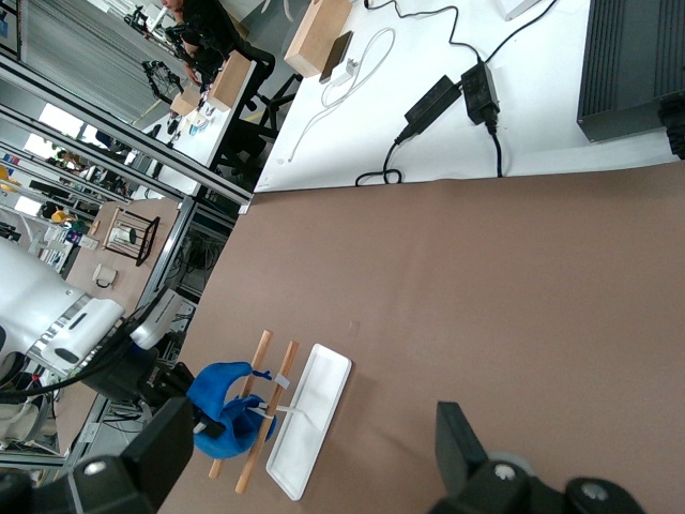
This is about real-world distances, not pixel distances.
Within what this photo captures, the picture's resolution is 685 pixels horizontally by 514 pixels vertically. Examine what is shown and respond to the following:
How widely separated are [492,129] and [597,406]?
16.92 inches

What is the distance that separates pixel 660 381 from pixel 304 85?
4.034 feet

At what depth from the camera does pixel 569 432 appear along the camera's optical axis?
1.404 ft

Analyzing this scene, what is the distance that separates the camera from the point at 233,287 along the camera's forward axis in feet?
3.71

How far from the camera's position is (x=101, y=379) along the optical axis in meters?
0.47

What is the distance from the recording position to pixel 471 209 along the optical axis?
63.6 centimetres

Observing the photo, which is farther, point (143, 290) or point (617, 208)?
point (143, 290)

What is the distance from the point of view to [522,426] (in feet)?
1.52

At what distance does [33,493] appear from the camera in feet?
0.34

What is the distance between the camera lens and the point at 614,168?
0.50 meters

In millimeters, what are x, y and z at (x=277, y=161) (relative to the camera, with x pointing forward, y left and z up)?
(1248, 203, 294)

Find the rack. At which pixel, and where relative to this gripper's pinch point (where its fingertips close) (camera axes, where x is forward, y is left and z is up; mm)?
(277, 395), offset (474, 93, -151)

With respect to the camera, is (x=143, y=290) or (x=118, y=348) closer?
(x=118, y=348)

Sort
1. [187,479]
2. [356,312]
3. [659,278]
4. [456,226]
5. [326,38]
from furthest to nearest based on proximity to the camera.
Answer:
[326,38] > [187,479] > [356,312] > [456,226] > [659,278]

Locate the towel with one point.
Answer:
(221, 403)

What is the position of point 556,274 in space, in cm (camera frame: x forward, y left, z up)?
(50.2, -25.7, -1.9)

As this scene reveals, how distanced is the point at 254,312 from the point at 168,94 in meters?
2.21

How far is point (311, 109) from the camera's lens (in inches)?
47.62

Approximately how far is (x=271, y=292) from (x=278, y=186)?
344 millimetres
